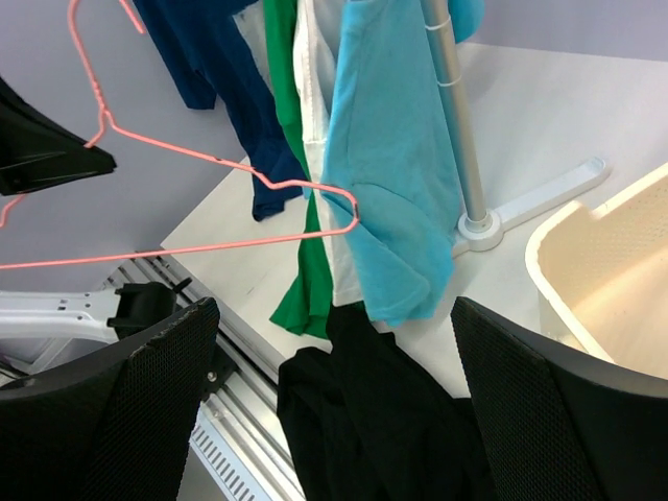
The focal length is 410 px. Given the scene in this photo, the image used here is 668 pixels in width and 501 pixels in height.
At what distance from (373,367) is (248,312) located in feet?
0.851

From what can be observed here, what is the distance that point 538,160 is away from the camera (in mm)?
608

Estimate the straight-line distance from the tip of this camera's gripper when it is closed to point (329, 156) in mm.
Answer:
174

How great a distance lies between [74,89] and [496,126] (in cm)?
70.2

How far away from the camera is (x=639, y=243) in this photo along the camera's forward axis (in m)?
0.428

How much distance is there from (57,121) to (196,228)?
29.0 centimetres

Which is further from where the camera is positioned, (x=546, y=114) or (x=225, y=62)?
(x=225, y=62)

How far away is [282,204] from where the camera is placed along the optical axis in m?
0.759

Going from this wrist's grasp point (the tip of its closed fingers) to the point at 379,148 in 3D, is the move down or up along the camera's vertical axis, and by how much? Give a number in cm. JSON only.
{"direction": "up", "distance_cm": 10.6}

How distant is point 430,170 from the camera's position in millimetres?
406

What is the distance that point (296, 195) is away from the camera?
76.1cm

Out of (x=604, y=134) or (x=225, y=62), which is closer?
(x=604, y=134)

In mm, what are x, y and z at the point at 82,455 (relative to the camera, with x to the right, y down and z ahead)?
(-45, 36, 72)

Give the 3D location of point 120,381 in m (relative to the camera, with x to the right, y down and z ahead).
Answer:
(-0.045, 0.026, 0.084)

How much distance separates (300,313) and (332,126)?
1.120 feet

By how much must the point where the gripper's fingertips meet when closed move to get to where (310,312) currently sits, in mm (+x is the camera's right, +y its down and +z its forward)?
(-37, 61, 426)

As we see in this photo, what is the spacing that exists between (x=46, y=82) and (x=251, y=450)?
64.3 centimetres

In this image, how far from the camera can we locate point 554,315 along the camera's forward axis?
30.9 cm

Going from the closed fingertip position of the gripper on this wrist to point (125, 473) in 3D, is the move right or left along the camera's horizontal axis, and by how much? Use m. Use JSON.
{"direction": "left", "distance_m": 0.043}

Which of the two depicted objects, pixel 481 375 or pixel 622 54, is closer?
pixel 481 375

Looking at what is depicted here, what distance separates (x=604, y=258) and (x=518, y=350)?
0.393m

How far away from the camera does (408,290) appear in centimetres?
41.0

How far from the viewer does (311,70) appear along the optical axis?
296mm

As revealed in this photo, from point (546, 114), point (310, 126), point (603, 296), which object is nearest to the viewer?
point (310, 126)

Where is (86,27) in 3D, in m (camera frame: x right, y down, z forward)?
(-0.404, -0.365, 0.647)

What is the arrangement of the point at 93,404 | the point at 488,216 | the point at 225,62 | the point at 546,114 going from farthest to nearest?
the point at 225,62, the point at 546,114, the point at 488,216, the point at 93,404

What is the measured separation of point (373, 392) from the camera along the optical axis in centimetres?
45.3
